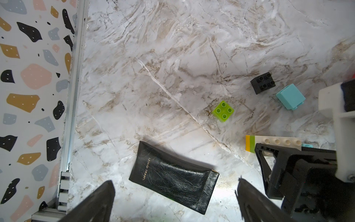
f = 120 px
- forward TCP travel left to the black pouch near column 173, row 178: 0.111 meters
